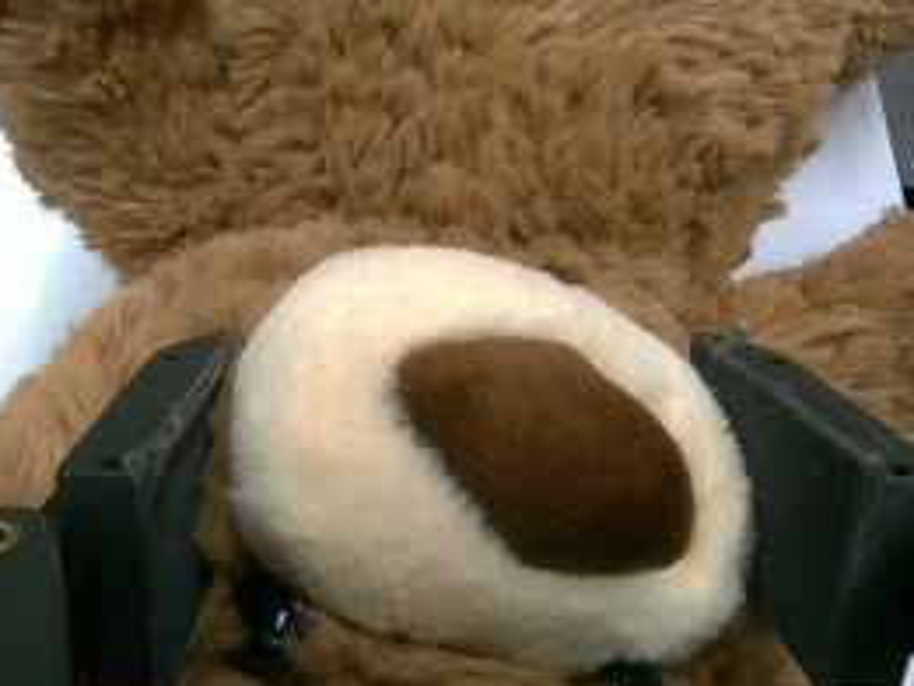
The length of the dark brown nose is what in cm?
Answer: 3
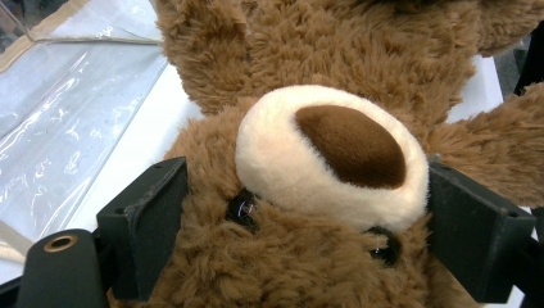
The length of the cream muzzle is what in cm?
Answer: 6
